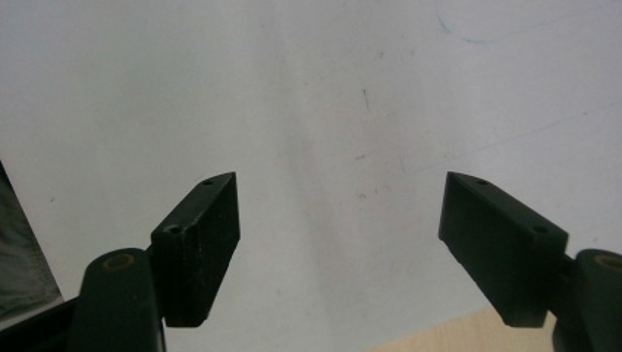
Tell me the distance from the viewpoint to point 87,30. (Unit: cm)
Around 19.2 centimeters
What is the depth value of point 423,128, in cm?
Around 22.1 centimeters
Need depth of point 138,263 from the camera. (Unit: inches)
Around 2.6 inches
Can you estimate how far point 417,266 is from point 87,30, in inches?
Around 10.5 inches
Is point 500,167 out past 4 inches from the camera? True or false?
True
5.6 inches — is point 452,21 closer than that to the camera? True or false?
False
